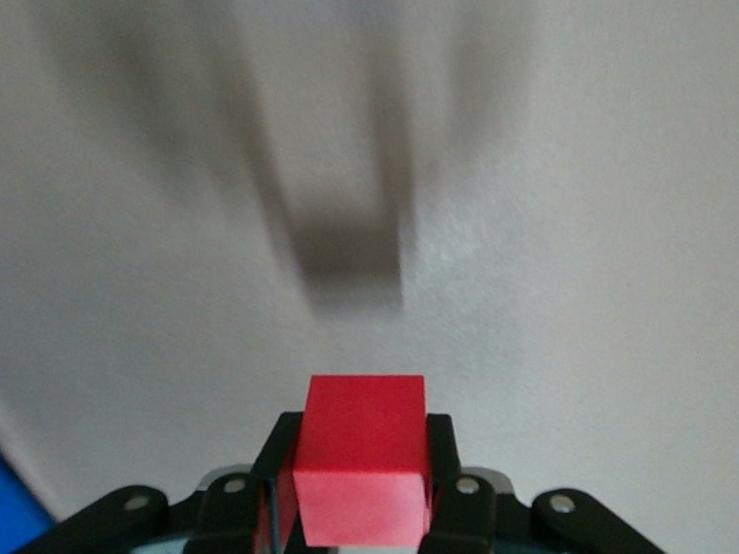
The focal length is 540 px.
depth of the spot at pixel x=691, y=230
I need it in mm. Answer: Roughly 175mm
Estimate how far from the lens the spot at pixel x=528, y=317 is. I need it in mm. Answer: Roughly 205mm
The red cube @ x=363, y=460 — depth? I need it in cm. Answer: Roughly 13.0cm
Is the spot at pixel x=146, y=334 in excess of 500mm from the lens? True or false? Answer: False
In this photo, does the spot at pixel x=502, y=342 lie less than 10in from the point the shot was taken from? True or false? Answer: True
